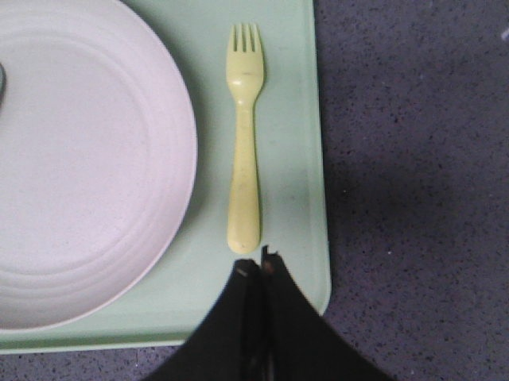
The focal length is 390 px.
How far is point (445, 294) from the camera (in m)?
0.266
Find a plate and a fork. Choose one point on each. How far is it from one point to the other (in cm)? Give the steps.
Plate: pixel (98, 130), depth: about 27.1 cm
Fork: pixel (244, 55), depth: about 26.9 cm
Difference in the image plane: about 11.3 cm
Depth difference = 27.1 - 26.9 = 0.2 cm
Total distance = sqrt(difference in the image plane^2 + depth difference^2) = sqrt(11.3^2 + 0.2^2) = 11.3 cm
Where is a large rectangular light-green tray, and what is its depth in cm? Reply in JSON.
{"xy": [157, 313], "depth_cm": 26.6}
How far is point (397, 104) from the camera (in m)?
0.275
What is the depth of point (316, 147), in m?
0.268
